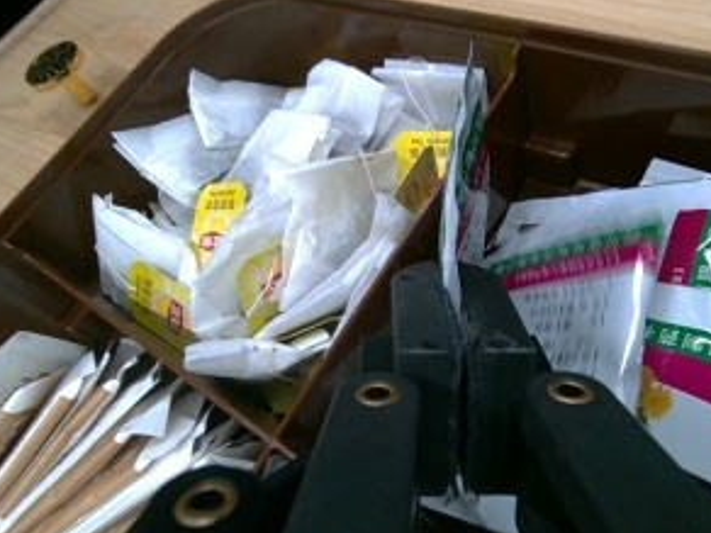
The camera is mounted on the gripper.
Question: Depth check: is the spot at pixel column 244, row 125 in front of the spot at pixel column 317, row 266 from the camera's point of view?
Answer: no

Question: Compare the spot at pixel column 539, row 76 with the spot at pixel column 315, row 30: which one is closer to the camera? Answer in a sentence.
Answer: The spot at pixel column 539, row 76 is closer to the camera.

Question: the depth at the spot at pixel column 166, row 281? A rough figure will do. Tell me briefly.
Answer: Roughly 17 centimetres from the viewpoint.

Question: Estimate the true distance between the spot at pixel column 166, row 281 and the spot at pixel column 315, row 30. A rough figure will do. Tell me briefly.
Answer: 10 centimetres

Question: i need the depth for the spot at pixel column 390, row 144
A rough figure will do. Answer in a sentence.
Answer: It's 17 centimetres away.

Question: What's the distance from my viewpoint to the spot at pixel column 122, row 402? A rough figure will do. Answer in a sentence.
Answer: The camera is 16 centimetres from the spot at pixel column 122, row 402.

